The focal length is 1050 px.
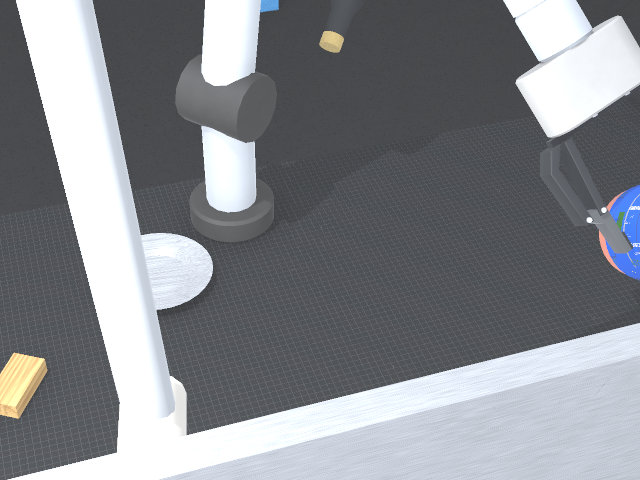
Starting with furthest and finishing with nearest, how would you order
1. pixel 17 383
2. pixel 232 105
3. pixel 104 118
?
pixel 232 105 → pixel 17 383 → pixel 104 118

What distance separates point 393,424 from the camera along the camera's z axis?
0.489m

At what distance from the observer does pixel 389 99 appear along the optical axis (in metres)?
2.764

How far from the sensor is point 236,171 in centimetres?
132.3

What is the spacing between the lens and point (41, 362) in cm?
118.1

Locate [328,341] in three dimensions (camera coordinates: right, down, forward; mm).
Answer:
(10, 119, 1239)

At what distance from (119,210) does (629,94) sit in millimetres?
427

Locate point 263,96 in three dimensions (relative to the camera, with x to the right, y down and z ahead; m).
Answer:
(-0.068, -0.173, 1.271)

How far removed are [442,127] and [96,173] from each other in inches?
77.58

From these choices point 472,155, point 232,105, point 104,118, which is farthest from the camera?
point 472,155

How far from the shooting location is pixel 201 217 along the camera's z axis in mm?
1359

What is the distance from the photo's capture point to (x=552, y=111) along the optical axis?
849 millimetres

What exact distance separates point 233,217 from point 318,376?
267 mm

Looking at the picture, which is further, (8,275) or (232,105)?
(8,275)

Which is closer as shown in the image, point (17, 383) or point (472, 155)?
point (17, 383)

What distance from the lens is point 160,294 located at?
129.0cm

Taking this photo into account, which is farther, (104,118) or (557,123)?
(557,123)

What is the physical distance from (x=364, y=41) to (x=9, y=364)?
78.71 inches

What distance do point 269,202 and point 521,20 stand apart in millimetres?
588

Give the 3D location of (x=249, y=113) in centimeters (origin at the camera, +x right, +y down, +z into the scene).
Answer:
(-8.4, -15.1, 125.8)

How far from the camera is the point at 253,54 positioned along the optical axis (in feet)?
4.081

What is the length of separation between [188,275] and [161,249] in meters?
0.059

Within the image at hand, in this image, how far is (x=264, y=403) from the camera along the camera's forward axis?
1166 millimetres
